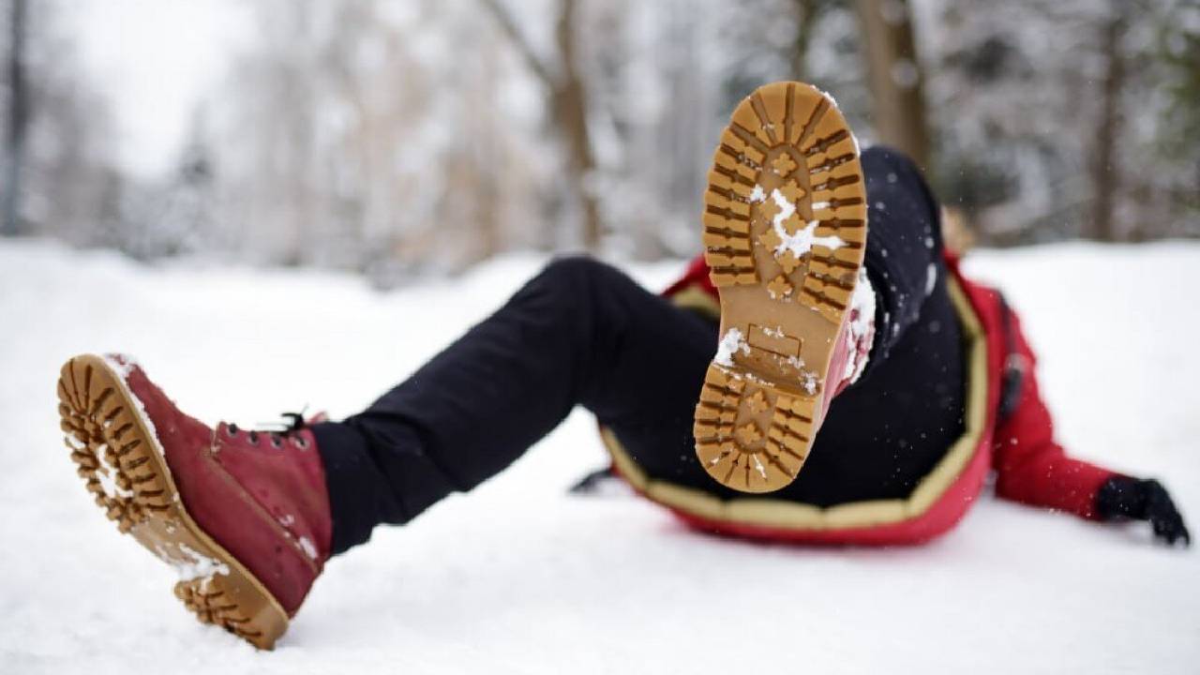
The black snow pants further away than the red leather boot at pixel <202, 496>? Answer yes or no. Yes
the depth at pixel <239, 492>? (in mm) About 950mm
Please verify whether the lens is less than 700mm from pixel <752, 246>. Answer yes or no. No
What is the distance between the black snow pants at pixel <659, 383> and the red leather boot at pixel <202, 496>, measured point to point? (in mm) About 514mm
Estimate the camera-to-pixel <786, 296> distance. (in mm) About 970mm
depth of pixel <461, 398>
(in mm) About 1048mm
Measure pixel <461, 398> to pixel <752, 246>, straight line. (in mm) About 341mm
